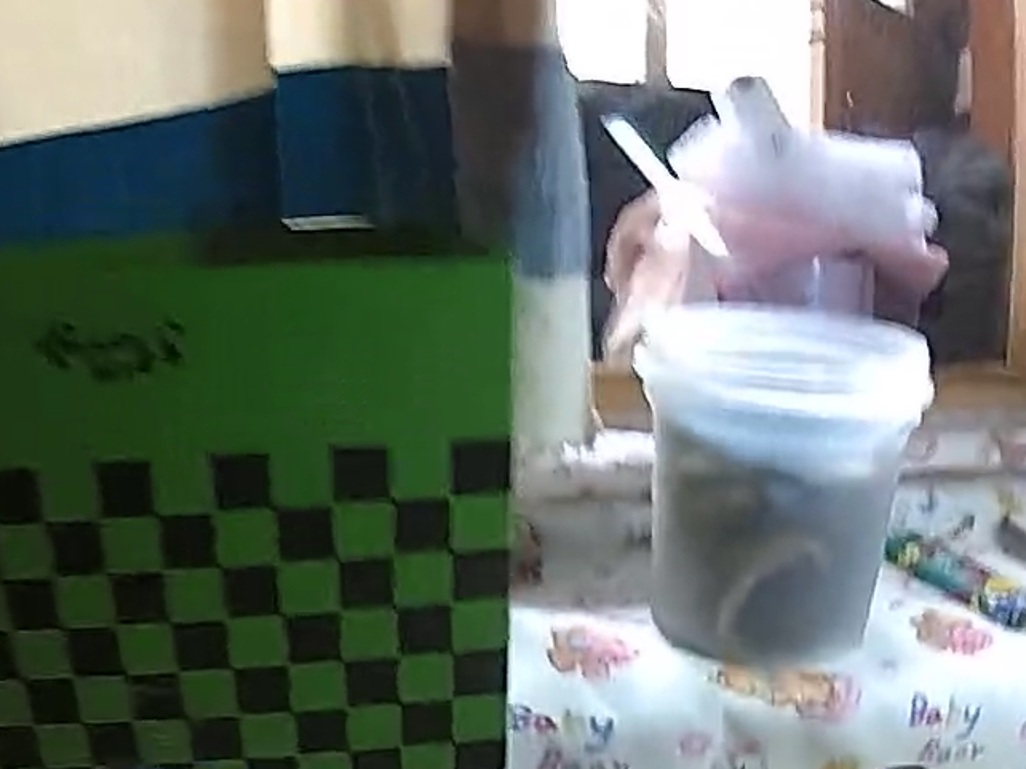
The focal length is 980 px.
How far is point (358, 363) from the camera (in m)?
0.206
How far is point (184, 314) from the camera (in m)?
0.195
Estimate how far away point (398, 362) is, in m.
0.208
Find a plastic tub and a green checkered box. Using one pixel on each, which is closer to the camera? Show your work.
Plastic tub: pixel (785, 414), depth ~ 28.0 cm
Green checkered box: pixel (181, 509), depth ~ 20.9 cm
Comparison: 20.9 < 28.0
Answer: green checkered box
